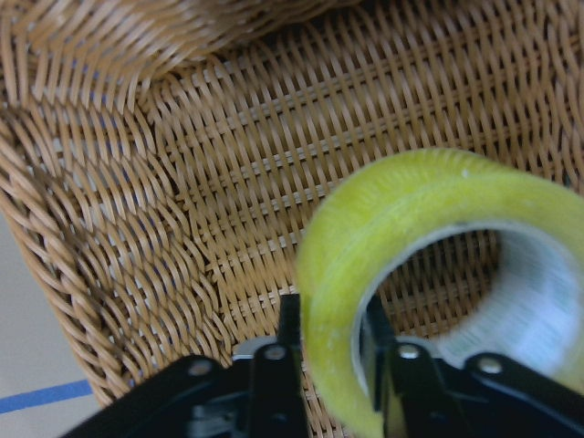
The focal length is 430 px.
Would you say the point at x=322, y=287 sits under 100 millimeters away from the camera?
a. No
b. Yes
a
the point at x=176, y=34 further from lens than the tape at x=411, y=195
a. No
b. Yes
b
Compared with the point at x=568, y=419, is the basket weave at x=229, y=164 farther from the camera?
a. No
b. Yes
b
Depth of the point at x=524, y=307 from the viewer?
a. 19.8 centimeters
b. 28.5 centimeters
a
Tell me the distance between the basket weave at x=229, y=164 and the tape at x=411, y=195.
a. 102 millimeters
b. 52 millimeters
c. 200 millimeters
a
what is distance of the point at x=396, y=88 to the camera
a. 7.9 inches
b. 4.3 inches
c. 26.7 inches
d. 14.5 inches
a
